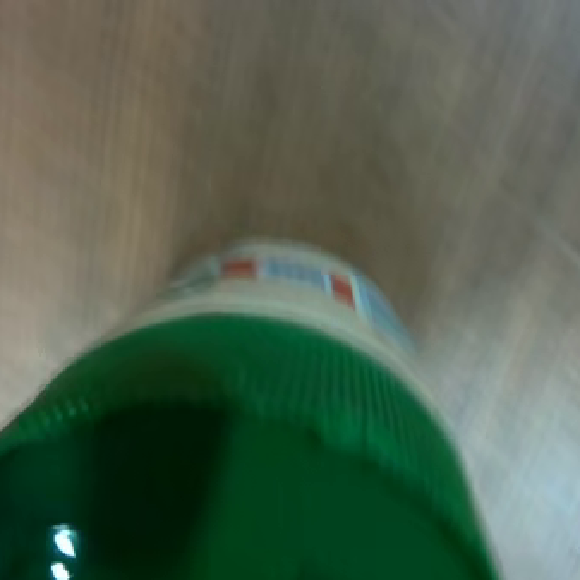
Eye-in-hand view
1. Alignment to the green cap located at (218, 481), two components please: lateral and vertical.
left 0.9 cm, up 3.3 cm
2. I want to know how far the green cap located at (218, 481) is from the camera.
5.5 cm
